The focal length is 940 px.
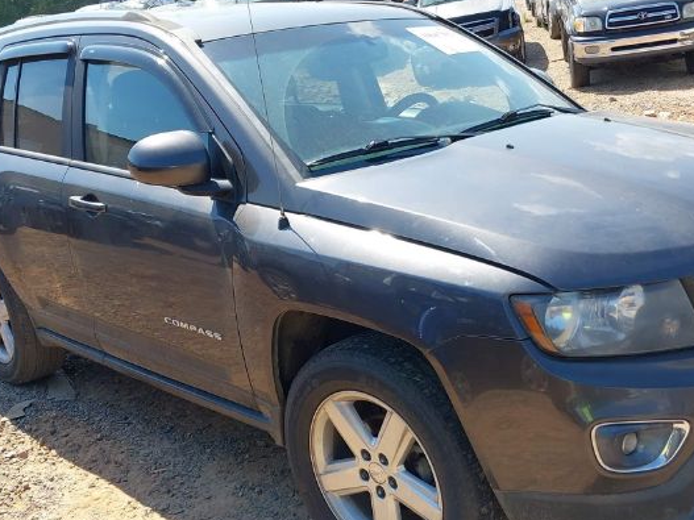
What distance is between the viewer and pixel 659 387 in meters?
2.45

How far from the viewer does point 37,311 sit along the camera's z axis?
187 inches

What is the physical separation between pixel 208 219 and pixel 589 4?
11.1 metres

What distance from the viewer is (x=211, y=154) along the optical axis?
3.42 metres

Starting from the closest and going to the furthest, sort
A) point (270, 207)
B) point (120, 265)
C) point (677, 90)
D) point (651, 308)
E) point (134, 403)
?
point (651, 308), point (270, 207), point (120, 265), point (134, 403), point (677, 90)

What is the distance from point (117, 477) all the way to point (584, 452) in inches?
98.9

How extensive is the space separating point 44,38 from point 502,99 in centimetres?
218

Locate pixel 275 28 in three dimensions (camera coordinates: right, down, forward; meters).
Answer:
(-0.29, -0.95, 3.95)

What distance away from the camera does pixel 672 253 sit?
2.58 m

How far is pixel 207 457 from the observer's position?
4.34m

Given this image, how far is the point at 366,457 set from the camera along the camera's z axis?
3.06 m

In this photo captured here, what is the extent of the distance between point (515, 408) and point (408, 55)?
1.98 meters

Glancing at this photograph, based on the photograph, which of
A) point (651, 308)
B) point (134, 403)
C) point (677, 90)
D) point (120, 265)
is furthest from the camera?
point (677, 90)

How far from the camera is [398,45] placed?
13.5 ft

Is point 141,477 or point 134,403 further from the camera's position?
point 134,403

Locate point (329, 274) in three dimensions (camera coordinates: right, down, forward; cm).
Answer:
(-5, 5, 296)

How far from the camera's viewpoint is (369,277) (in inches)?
112

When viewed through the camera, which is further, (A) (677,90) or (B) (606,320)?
(A) (677,90)

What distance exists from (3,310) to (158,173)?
242cm

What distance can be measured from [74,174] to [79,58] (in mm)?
516

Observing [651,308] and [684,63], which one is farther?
[684,63]

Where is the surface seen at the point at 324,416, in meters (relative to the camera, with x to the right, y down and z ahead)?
(-0.08, 0.53, 3.16)

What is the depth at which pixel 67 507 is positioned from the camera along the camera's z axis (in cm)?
411
